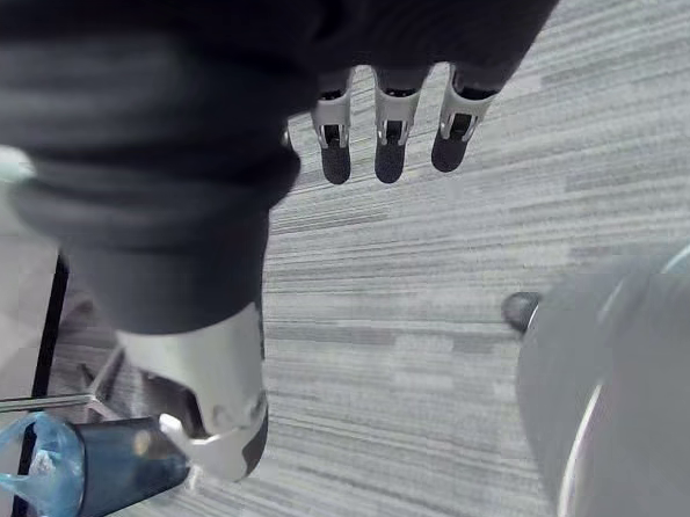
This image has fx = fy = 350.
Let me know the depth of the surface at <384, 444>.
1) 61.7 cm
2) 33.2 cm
1
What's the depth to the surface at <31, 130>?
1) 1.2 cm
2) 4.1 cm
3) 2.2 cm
2
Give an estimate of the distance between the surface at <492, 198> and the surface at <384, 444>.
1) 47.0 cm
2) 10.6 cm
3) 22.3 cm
1
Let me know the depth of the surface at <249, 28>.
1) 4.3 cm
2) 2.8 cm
1
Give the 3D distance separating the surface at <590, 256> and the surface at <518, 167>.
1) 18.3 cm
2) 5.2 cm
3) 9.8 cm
1
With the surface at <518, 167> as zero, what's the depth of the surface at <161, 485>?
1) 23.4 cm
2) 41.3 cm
1
